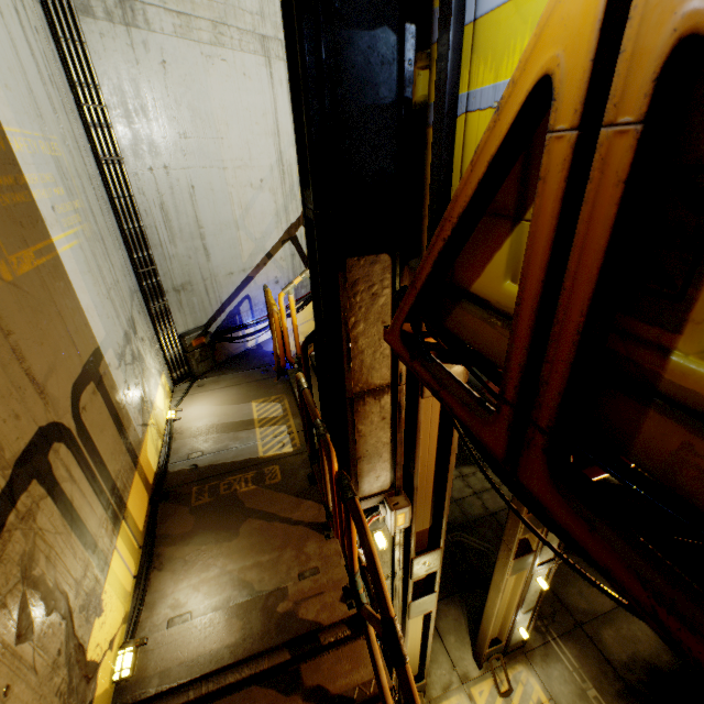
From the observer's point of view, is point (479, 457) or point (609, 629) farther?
point (479, 457)

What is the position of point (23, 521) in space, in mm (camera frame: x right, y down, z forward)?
(-1909, 988, 2047)

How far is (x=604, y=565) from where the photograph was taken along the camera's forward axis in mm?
1019

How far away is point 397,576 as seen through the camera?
4.61m

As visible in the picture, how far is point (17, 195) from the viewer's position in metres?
2.63

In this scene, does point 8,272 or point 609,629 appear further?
point 609,629

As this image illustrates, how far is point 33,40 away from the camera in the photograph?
3.42 meters

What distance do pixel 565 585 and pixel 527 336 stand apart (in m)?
10.4

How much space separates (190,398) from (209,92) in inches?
188

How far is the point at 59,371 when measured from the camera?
2.73 meters

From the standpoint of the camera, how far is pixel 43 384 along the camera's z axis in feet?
8.17

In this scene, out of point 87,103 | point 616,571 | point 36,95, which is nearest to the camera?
point 616,571

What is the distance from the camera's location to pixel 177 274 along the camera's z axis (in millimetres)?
5699

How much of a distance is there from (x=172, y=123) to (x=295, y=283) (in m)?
2.90

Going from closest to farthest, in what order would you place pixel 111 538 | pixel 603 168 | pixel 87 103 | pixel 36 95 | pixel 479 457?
pixel 603 168
pixel 111 538
pixel 36 95
pixel 87 103
pixel 479 457

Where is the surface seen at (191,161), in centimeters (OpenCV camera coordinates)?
(-247, -295, 544)

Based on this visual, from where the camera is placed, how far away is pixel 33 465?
7.29ft

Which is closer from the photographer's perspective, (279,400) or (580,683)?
(279,400)

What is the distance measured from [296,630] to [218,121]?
6.75m

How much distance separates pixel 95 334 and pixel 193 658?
9.65ft

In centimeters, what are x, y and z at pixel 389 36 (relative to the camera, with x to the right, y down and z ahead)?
(22, -182, 204)

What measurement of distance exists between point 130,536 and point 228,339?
3.90m

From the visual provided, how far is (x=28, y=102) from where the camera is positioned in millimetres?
3068
